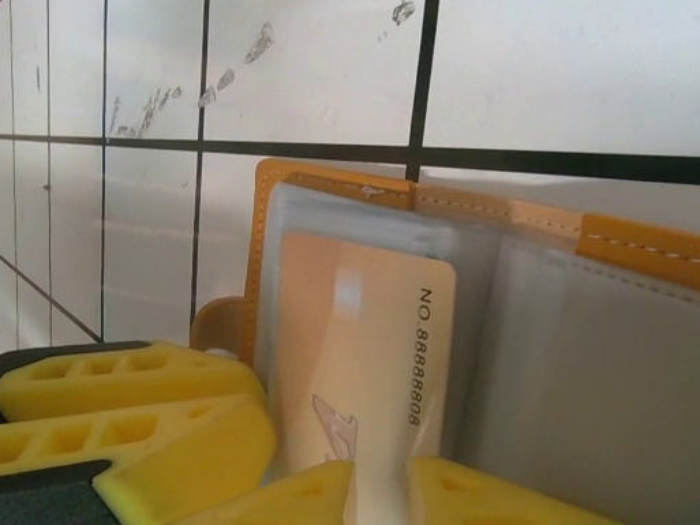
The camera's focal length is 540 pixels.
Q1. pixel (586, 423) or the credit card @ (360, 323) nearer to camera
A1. pixel (586, 423)

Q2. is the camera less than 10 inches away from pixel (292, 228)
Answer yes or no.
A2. Yes.

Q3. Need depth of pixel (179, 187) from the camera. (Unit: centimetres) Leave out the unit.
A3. 20.2

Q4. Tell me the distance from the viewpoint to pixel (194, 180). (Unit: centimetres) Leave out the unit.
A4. 19.4

